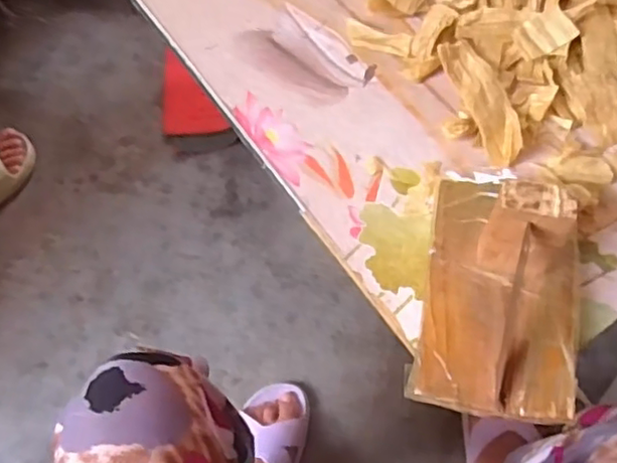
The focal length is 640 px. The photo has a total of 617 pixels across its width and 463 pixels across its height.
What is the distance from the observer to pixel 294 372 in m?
0.85

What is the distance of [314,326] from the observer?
34.80 inches

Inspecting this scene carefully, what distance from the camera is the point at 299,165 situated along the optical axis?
1.442 ft

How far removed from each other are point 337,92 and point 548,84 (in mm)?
147

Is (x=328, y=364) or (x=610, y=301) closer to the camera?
(x=610, y=301)

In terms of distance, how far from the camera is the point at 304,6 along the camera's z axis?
498 millimetres

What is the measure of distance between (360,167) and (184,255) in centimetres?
53.2

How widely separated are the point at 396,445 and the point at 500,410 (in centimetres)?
47.4

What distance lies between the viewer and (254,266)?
91.5cm

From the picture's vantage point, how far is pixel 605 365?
78.9 centimetres

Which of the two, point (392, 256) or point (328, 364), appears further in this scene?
point (328, 364)

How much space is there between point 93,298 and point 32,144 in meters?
0.28

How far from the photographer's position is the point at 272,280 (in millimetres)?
905

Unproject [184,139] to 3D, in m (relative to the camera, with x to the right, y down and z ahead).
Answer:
(-0.197, -0.147, 1.012)

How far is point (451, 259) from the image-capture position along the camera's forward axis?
39.2 centimetres

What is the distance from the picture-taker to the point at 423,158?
44.1 cm

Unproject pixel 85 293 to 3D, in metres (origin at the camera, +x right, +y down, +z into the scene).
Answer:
(-0.313, 0.086, 0.901)

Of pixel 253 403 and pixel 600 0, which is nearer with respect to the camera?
pixel 600 0

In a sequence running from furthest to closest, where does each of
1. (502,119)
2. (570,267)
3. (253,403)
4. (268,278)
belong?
(268,278)
(253,403)
(502,119)
(570,267)

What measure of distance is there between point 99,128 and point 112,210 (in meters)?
0.15

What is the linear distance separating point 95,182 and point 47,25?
333mm

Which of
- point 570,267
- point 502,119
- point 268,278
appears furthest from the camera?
point 268,278

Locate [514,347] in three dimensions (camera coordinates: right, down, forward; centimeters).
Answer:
(11.8, 6.6, 37.3)
